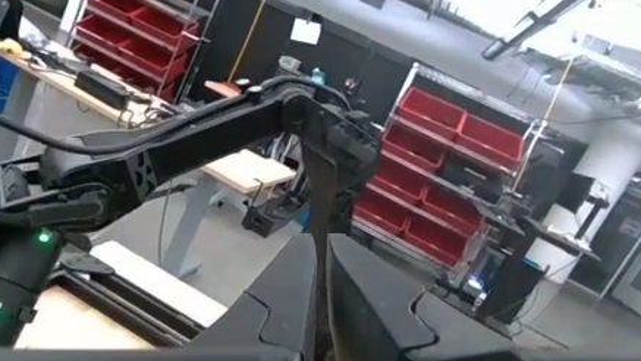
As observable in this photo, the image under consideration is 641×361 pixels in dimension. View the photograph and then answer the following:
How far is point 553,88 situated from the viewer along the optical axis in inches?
179.56

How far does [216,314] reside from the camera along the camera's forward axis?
77.0cm

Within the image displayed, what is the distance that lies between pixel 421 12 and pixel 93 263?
457.1 centimetres

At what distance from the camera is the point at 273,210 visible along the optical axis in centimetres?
218.6

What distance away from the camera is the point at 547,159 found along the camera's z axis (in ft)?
14.70

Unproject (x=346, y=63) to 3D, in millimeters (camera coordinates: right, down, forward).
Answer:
(255, -1169, 4793)

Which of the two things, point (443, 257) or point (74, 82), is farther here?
point (443, 257)

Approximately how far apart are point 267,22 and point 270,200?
317.3 centimetres

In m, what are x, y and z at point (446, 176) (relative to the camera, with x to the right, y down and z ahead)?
(1.184, -0.035, 4.621)

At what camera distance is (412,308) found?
0.07 meters

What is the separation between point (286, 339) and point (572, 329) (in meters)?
4.84

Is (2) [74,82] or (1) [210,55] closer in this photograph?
(2) [74,82]

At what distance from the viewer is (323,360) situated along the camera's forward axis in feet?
1.92

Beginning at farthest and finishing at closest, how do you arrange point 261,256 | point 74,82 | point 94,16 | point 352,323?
point 94,16
point 261,256
point 74,82
point 352,323

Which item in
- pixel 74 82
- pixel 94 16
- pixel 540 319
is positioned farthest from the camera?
pixel 94 16

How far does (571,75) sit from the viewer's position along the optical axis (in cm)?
452.9

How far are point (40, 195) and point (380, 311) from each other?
31.8cm

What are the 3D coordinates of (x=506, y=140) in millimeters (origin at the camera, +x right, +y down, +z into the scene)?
(1702, -372, 4516)

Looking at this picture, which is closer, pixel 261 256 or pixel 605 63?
pixel 261 256

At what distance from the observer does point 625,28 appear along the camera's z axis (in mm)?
3888

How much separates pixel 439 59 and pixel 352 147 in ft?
14.90

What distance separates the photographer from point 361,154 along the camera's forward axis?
0.46 metres

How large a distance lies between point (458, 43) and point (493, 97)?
2.032 ft
